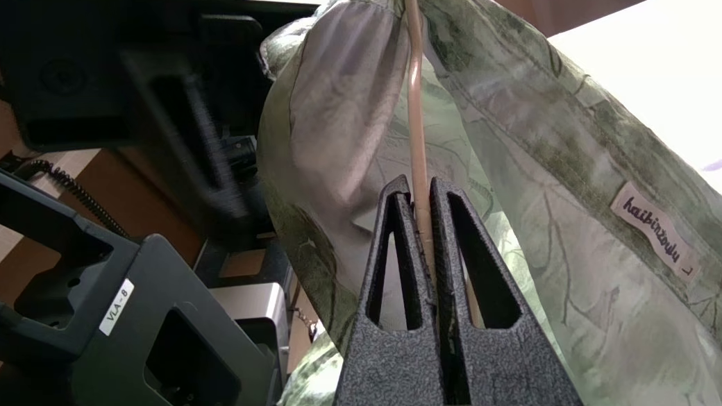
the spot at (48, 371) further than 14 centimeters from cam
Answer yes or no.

Yes.

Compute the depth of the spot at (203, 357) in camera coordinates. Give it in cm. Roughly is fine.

I'd estimate 41 centimeters.

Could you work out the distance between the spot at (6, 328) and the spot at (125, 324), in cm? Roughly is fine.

Somewhere around 7 centimeters.

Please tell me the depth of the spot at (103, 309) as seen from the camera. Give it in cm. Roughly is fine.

It's 30 centimeters away.

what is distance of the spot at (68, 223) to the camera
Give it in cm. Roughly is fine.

The camera is 31 centimeters from the spot at (68, 223).

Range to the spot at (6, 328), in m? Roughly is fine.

Its depth is about 0.26 meters.

